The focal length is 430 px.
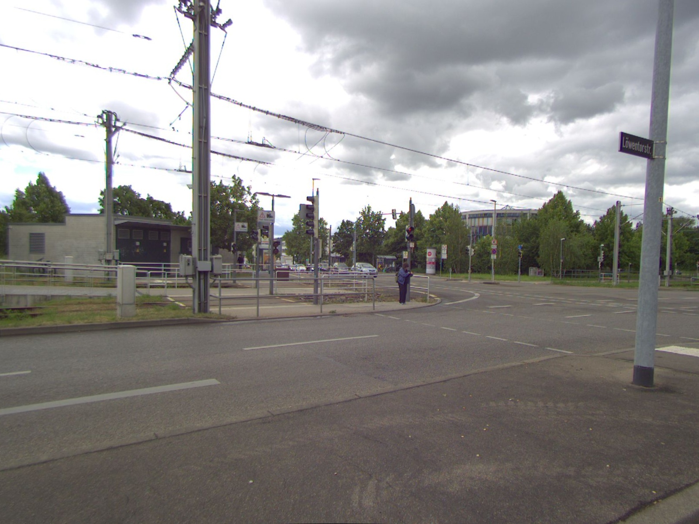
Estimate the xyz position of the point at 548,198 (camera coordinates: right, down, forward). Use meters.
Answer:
(30.86, -9.44, 68.01)

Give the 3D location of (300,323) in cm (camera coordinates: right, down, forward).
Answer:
(-113, 138, 993)

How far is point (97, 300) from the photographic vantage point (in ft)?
43.7

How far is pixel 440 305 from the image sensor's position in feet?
49.4

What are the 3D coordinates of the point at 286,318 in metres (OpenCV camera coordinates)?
(-1.55, 1.35, 10.53)

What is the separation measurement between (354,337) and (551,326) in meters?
5.14

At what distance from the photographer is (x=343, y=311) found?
12134 mm

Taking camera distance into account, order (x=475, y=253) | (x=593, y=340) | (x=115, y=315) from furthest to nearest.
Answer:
(x=475, y=253) > (x=115, y=315) > (x=593, y=340)

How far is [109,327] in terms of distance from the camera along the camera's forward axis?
347 inches

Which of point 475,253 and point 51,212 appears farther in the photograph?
point 475,253

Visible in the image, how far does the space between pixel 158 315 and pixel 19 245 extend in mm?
25418

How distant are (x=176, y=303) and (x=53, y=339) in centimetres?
525

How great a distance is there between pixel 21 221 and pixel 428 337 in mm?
30641

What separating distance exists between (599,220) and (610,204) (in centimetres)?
290

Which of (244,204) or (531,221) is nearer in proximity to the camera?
(244,204)

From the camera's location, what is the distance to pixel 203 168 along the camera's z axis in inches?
437

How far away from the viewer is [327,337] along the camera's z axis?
27.4ft

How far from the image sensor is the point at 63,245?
27089 mm

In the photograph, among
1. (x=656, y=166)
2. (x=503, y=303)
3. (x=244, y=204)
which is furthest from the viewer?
(x=244, y=204)

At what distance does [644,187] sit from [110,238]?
91.7 ft

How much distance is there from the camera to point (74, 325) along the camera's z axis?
859 centimetres

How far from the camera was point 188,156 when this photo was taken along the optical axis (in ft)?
35.8

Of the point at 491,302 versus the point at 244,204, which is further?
the point at 244,204
